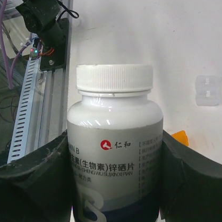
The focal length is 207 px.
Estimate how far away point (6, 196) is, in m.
0.052
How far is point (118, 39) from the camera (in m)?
0.535
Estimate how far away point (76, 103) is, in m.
0.103
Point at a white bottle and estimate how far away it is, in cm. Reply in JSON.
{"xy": [114, 120], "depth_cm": 8.8}
